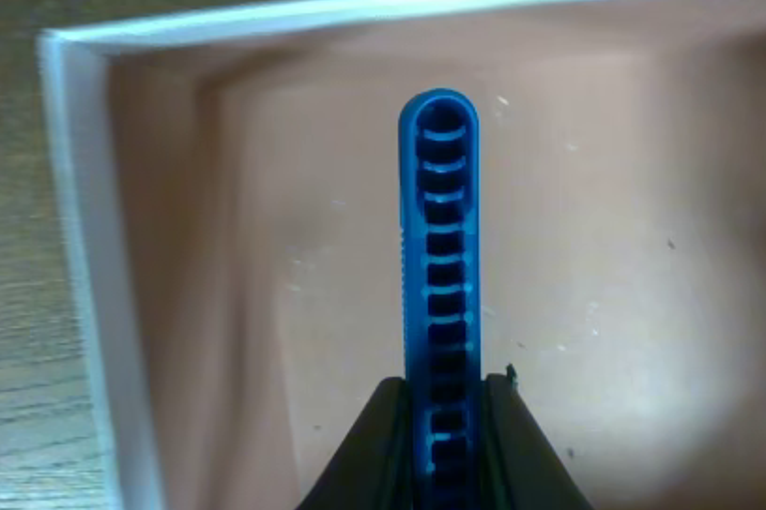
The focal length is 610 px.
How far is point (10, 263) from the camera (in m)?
0.187
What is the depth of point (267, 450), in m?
0.184
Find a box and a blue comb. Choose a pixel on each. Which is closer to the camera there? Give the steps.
Box: at (765, 109), depth ≈ 18.3 cm
Blue comb: at (440, 124), depth ≈ 8.5 cm
Depths: 8.5 < 18.3
Closer: blue comb
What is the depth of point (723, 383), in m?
0.188
